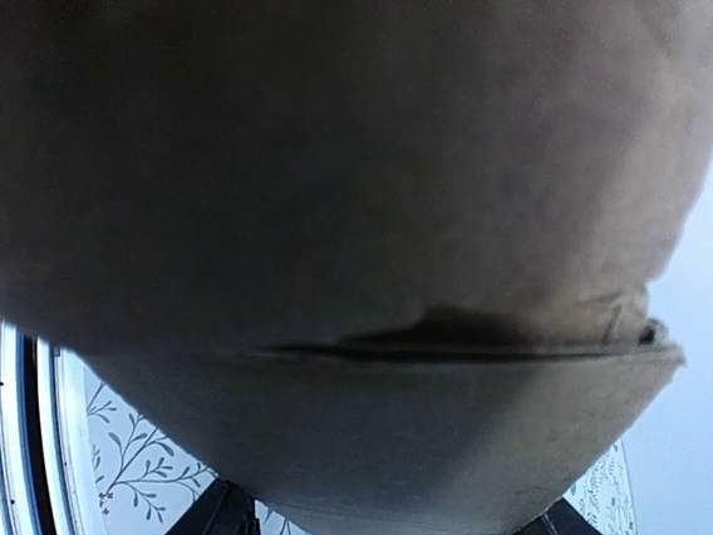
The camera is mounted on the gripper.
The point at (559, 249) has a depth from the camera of 3.9 cm.
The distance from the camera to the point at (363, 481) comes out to 6.2 cm.
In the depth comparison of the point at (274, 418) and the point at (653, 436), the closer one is the point at (274, 418).
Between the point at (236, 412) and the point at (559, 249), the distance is 4.3 cm.
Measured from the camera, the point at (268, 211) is 3.8 cm away.
